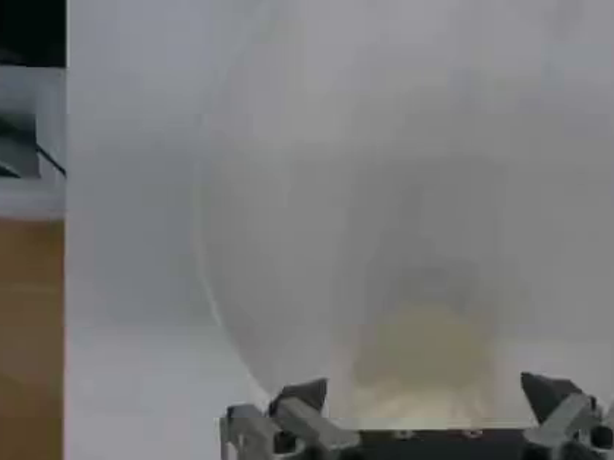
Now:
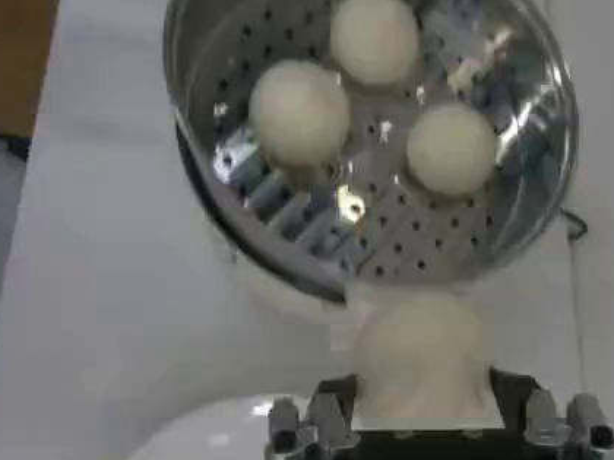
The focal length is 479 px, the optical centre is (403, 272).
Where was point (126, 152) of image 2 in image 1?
out of view
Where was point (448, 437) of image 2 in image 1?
on the gripper
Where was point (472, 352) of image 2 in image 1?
moved
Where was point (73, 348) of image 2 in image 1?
out of view
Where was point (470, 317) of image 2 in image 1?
moved
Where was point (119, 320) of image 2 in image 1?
out of view
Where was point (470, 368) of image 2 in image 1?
moved
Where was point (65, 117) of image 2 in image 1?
out of view
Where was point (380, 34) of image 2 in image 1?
out of view
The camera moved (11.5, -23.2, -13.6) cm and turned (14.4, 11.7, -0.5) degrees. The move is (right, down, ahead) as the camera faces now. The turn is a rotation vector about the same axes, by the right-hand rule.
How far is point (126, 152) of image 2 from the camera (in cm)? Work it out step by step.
Same point in image 1: out of view, so can't triangulate
Estimated depth ≈ 46.8 cm
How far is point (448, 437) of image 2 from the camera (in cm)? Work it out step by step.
Same point in image 1: it moves with the camera, so can't triangulate
Estimated depth ≈ 13.7 cm
